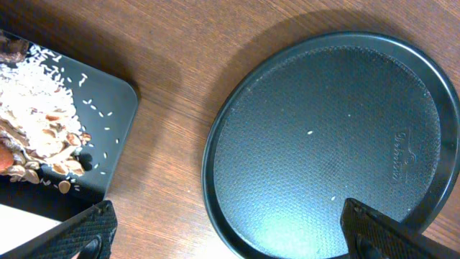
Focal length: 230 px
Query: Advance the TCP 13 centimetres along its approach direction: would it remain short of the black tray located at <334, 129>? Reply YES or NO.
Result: YES
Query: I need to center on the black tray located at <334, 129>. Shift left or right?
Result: Right
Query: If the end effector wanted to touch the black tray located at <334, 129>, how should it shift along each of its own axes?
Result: Right by 14.3 centimetres, down by 6.9 centimetres, forward by 21.8 centimetres
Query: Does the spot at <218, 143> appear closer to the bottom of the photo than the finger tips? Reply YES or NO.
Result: NO
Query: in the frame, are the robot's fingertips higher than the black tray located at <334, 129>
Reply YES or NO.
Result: NO
